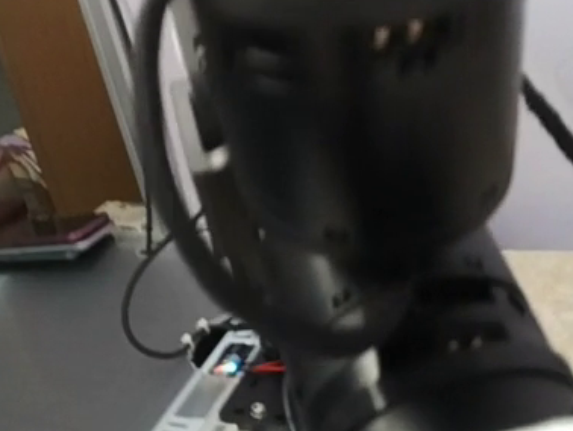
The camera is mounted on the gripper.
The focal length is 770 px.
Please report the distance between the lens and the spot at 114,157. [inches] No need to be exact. around 68 in
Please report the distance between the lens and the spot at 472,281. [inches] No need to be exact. around 6 in
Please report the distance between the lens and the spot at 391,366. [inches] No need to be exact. around 6 in
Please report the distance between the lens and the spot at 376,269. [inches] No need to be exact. around 6 in
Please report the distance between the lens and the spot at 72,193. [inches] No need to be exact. around 71 in
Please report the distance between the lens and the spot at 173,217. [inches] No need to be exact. around 5 in
